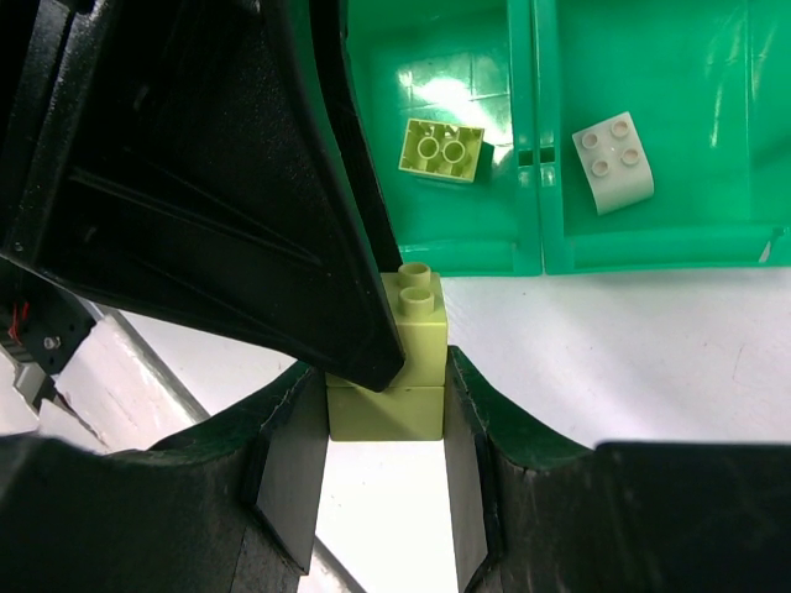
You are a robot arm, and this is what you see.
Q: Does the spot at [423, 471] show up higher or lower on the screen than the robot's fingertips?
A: Lower
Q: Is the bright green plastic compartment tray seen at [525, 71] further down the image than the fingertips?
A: No
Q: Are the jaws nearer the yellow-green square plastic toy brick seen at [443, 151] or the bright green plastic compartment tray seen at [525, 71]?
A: The bright green plastic compartment tray
